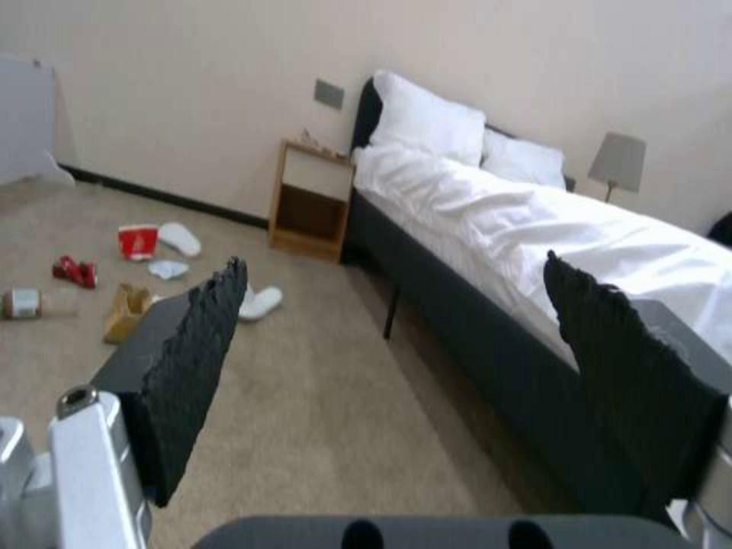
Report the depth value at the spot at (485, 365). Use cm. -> The spot at (485, 365) has a depth from the camera of 95.8 centimetres.
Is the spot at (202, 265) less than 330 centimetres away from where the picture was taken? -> Yes.
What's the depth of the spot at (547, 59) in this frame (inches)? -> The z-distance from the camera to the spot at (547, 59) is 99.1 inches.
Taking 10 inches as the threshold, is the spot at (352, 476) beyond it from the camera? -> Yes.
